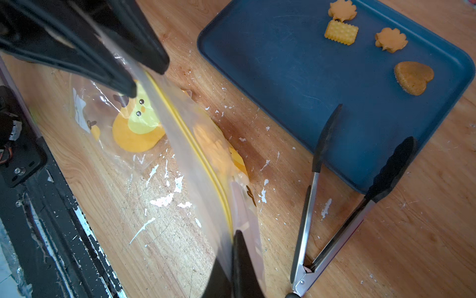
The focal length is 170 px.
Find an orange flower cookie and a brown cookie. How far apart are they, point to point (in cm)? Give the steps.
Orange flower cookie: at (390, 39), depth ≈ 27.2 cm
Brown cookie: at (414, 73), depth ≈ 25.5 cm
Gap across the image ≈ 6.2 cm
Depth gap = 27.2 − 25.5 = 1.7 cm
Total distance = √(gap across the image² + depth gap²) = √(6.2² + 1.7²) = 6.4 cm
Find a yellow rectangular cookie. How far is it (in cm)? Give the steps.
Position in the image: (341, 32)
Opposite edges: (327, 27), (356, 37)
Size in the image = √((356 − 327)² + (37 − 27)²) = 31 px
True size ≈ 4.9 cm
Depth = focal length × true size ÷ size in the image = 170 × 4.9 ÷ 31 = 26.9 cm
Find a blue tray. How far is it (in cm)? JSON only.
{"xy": [298, 72], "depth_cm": 28.6}
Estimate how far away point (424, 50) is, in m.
0.274
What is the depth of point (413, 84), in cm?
25.2
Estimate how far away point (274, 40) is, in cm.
30.3
